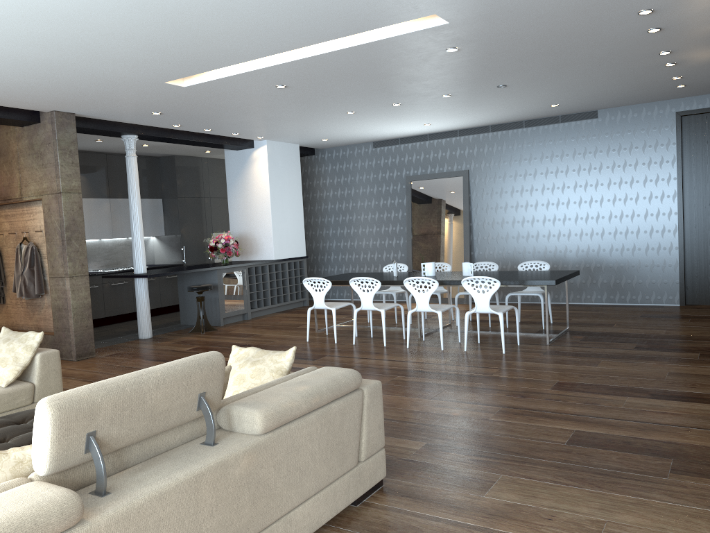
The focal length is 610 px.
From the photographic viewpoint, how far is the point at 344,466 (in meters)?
3.02

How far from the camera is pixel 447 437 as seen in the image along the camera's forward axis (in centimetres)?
408

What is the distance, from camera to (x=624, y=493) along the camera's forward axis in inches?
123

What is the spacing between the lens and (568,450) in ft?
12.3

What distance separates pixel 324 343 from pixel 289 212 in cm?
399

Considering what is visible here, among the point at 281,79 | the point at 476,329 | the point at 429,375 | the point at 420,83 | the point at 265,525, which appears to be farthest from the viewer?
the point at 476,329

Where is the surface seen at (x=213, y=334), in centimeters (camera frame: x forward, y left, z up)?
(889, 205, -98)

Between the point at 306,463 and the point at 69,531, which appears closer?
the point at 69,531

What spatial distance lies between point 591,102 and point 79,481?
848 cm

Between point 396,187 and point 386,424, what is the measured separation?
7.40 m

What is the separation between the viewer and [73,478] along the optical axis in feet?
6.83

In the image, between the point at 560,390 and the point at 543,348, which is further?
the point at 543,348

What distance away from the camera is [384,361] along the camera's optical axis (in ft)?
21.2

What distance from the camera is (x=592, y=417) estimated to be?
432 centimetres

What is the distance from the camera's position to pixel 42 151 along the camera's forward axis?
24.4 ft

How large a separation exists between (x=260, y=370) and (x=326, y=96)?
4681 millimetres

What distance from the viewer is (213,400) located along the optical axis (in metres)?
2.54

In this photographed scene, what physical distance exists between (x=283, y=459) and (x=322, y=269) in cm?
979

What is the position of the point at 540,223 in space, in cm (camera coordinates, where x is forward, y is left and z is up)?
(1001, -302, 69)

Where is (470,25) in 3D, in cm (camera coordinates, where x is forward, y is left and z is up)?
(497, -93, 195)

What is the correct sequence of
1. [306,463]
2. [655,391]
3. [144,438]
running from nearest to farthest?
1. [144,438]
2. [306,463]
3. [655,391]

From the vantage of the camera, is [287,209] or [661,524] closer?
[661,524]

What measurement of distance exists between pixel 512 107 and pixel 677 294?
12.1 feet
